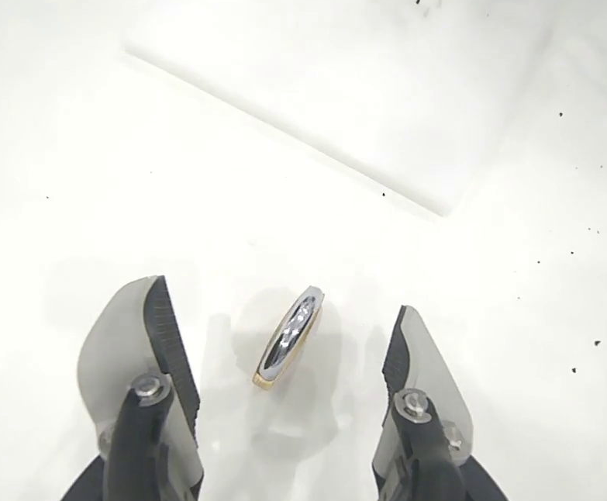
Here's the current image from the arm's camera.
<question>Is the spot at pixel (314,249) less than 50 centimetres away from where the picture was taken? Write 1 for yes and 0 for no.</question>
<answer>1</answer>
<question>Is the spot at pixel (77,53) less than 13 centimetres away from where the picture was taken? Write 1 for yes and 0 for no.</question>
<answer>0</answer>
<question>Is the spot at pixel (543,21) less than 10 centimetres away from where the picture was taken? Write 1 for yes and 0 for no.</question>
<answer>0</answer>
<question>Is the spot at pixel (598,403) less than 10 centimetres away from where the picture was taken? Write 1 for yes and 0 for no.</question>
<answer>0</answer>
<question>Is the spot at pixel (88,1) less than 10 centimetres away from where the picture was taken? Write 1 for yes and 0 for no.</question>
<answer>0</answer>
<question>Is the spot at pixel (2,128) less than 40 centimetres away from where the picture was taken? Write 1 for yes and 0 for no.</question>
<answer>1</answer>
